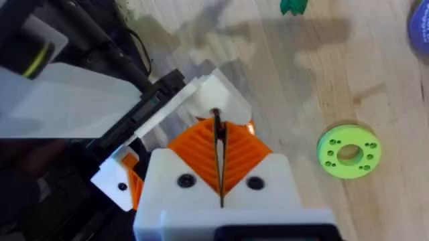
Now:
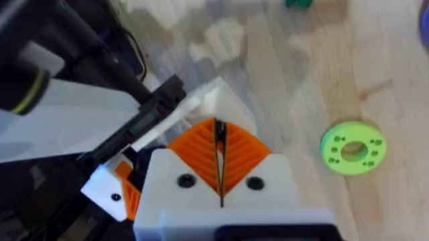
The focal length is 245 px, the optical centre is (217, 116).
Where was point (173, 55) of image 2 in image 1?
[176, 59]
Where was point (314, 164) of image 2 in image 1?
[311, 167]
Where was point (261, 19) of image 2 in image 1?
[258, 25]
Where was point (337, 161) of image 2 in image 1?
[333, 165]
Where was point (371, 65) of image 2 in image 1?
[364, 69]
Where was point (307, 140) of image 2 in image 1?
[304, 143]
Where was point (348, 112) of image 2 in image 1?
[343, 116]
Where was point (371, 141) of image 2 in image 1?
[366, 144]
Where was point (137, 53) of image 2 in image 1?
[142, 57]
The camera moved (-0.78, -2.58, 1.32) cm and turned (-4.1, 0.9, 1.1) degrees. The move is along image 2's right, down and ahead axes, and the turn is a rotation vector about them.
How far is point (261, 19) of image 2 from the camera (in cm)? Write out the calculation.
In image 1: (258, 25)
Lens distortion: small
Without the rotation = (258, 25) rotated by (4.1, -0.9, -1.1) degrees = (253, 4)
Disparity in y = 4 - 19 = -15 px
Pixels from centre = 4 - 116 = -112 px
Depth = (focal length · move down - pixels from centre · move ahead) / disparity = (245 · (-2.58) - (-112) · 1.32) / (-15) = (-632.1 - (-147.84)) / (-15) = -484.26 / (-15) = 32.3 cm
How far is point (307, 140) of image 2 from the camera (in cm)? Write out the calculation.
In image 1: (304, 143)
Lens distortion: small
Without the rotation = (304, 143) rotated by (4.1, -0.9, -1.1) degrees = (300, 124)
Disparity in y = 124 - 140 = -16 px
Pixels from centre = 124 - 116 = 8 px
Depth = (focal length · move down - pixels from centre · move ahead) / disparity = (245 · (-2.58) - 8 · 1.32) / (-16) = (-632.1 - 10.56) / (-16) = -642.66 / (-16) = 40.2 cm
